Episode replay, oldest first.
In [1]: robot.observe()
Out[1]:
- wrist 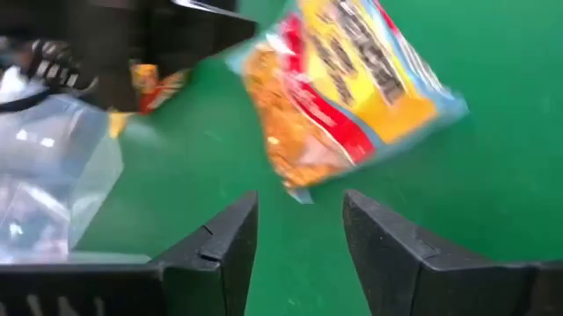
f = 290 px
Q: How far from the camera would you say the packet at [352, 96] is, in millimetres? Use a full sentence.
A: The packet at [352, 96] has a depth from the camera of 166 mm.
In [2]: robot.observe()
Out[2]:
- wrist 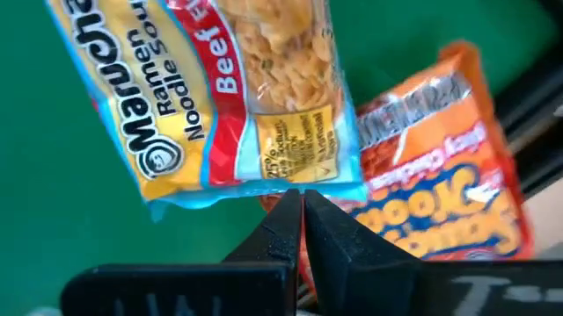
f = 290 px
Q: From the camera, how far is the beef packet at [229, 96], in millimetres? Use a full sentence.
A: From the viewpoint of this photo, the beef packet at [229, 96] is 116 mm away.
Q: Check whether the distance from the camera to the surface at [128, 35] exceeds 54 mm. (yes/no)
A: yes
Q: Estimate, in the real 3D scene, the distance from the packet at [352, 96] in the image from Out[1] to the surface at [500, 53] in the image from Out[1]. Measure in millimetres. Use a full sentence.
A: The surface at [500, 53] in the image from Out[1] lies at a distance from the packet at [352, 96] in the image from Out[1] of about 77 mm.
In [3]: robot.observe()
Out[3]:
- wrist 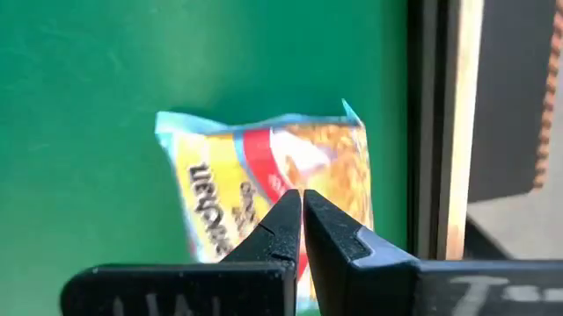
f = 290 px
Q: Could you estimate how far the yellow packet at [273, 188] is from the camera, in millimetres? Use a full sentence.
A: The camera is separated from the yellow packet at [273, 188] by 153 mm.
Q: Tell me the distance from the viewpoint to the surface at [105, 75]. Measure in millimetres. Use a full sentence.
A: The camera is separated from the surface at [105, 75] by 166 mm.
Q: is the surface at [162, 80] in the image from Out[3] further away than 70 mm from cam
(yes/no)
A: yes
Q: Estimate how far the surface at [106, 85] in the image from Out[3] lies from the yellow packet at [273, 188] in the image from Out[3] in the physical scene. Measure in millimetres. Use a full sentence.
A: distance from the yellow packet at [273, 188] in the image from Out[3] to the surface at [106, 85] in the image from Out[3] is roughly 118 mm
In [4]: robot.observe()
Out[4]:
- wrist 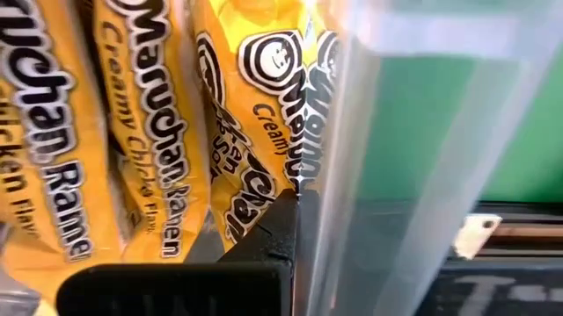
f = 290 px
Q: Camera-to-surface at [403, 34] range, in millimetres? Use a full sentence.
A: The distance between the lens and the surface at [403, 34] is 186 mm.
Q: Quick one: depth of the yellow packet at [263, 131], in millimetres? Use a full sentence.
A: The yellow packet at [263, 131] has a depth from the camera of 104 mm.
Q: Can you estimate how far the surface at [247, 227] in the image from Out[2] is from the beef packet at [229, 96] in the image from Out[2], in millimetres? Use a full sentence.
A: The beef packet at [229, 96] in the image from Out[2] and the surface at [247, 227] in the image from Out[2] sit about 135 mm from each other.
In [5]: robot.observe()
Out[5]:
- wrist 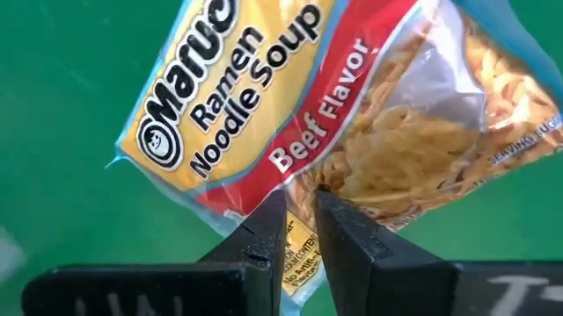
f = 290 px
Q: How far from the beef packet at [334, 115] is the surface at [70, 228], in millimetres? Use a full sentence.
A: The real-world distance between the surface at [70, 228] and the beef packet at [334, 115] is approximately 189 mm.
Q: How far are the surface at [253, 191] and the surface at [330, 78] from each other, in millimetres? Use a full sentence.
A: From the surface at [253, 191] to the surface at [330, 78] it is 52 mm.
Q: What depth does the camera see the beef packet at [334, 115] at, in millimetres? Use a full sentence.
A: From the viewpoint of this photo, the beef packet at [334, 115] is 100 mm away.
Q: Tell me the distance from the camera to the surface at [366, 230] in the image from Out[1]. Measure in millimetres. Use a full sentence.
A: The surface at [366, 230] in the image from Out[1] is at a depth of 84 mm.
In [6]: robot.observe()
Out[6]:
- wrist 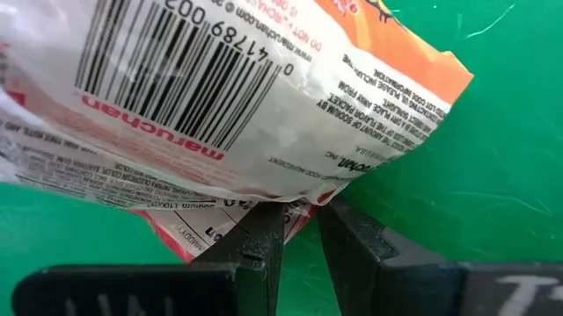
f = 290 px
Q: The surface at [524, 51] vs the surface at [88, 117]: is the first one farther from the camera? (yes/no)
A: yes
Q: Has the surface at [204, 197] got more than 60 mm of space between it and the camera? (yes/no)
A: yes
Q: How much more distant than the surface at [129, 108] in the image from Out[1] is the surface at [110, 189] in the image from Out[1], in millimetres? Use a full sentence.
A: The depth gap between the surface at [129, 108] in the image from Out[1] and the farther surface at [110, 189] in the image from Out[1] is 321 mm.
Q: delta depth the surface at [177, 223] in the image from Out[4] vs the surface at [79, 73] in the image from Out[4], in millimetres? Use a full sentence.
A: With the surface at [79, 73] in the image from Out[4] set to zero depth, the surface at [177, 223] in the image from Out[4] sits at 35 mm.
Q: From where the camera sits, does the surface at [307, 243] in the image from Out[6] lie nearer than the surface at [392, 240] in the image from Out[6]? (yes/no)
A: no
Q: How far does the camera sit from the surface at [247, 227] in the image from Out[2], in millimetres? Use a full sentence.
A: The photo places the surface at [247, 227] in the image from Out[2] at a depth of 225 mm.
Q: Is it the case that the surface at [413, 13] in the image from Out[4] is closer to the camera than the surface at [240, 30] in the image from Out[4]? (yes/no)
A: no
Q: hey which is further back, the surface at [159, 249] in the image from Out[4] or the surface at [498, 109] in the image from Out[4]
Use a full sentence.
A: Of the surface at [159, 249] in the image from Out[4] and the surface at [498, 109] in the image from Out[4], the more remote from the camera is the surface at [498, 109] in the image from Out[4].
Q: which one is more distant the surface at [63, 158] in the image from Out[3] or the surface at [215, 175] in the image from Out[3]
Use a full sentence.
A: Between the surface at [63, 158] in the image from Out[3] and the surface at [215, 175] in the image from Out[3], the more distant from the lens is the surface at [63, 158] in the image from Out[3].
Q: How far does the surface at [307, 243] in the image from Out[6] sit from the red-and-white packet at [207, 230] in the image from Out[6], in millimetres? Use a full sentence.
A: A string stretched from the red-and-white packet at [207, 230] in the image from Out[6] to the surface at [307, 243] in the image from Out[6] would measure 38 mm.
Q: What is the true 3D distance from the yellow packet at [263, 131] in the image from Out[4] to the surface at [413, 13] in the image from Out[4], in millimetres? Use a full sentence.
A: The segment joining the yellow packet at [263, 131] in the image from Out[4] and the surface at [413, 13] in the image from Out[4] has a length of 145 mm.
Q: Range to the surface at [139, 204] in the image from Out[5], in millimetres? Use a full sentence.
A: The surface at [139, 204] in the image from Out[5] appears at a camera distance of 159 mm.
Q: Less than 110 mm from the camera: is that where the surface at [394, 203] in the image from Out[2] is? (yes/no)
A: no
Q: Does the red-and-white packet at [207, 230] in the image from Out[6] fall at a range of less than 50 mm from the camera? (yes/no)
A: no
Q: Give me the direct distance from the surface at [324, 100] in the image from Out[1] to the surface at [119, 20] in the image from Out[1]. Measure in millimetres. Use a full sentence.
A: Between the surface at [324, 100] in the image from Out[1] and the surface at [119, 20] in the image from Out[1], the distance is 114 mm.
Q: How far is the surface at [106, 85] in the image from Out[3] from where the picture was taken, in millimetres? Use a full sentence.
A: The camera sees the surface at [106, 85] in the image from Out[3] at a depth of 168 mm.
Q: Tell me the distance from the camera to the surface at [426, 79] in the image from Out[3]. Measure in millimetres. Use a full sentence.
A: The estimated depth of the surface at [426, 79] in the image from Out[3] from the camera is 157 mm.
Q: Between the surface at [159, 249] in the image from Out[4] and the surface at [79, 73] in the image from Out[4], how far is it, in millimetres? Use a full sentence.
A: The Euclidean distance from the surface at [79, 73] in the image from Out[4] to the surface at [159, 249] in the image from Out[4] measures 81 mm.
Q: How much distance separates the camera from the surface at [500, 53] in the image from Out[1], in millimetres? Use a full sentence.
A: Relative to the camera, the surface at [500, 53] in the image from Out[1] sits at a depth of 148 mm.
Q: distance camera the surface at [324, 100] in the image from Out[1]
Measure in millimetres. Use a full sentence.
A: The surface at [324, 100] in the image from Out[1] is at a depth of 178 mm.
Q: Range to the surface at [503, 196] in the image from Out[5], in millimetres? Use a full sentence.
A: The surface at [503, 196] in the image from Out[5] has a depth from the camera of 107 mm.
